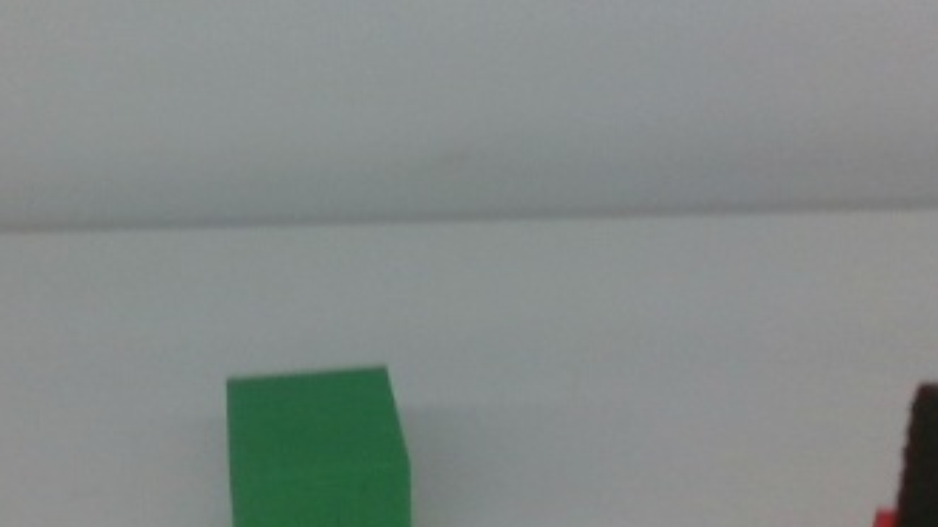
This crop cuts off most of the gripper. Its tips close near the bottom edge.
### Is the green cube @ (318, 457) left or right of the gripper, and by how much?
left 10 mm

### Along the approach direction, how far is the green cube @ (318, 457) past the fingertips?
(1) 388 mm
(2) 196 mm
2

